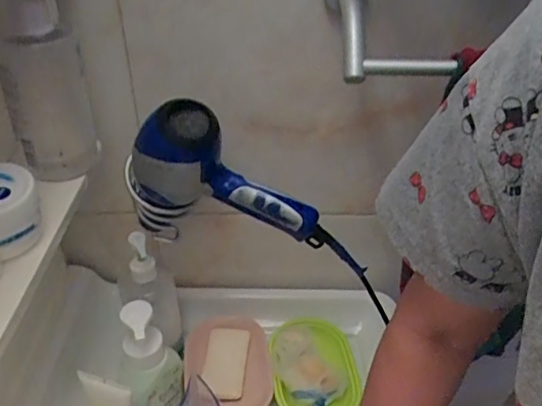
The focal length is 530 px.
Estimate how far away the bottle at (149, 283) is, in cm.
64.8
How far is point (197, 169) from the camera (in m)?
0.52
